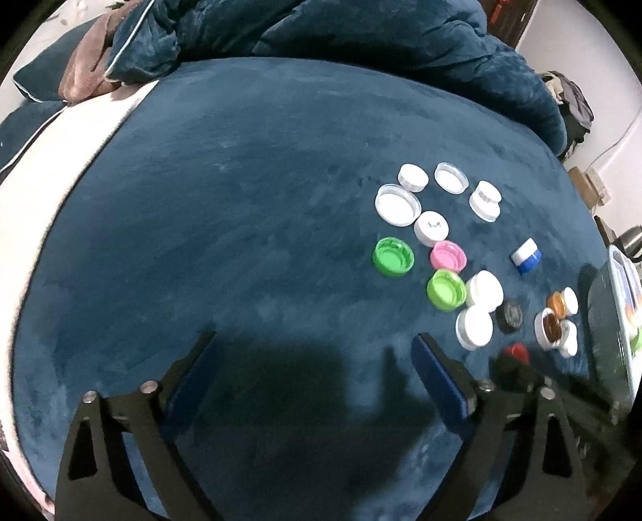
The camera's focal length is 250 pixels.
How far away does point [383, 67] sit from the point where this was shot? roughly 38.7 centimeters
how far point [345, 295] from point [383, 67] roughly 52.0 centimeters
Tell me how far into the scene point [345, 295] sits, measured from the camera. roughly 15.3 centimeters
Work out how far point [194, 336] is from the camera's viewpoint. roughly 12.7 centimeters
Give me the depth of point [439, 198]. roughly 21.4 centimeters
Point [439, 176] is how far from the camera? roughly 22.7 centimeters
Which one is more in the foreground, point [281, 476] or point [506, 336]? point [281, 476]
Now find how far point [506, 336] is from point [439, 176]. roughly 17.2 centimeters
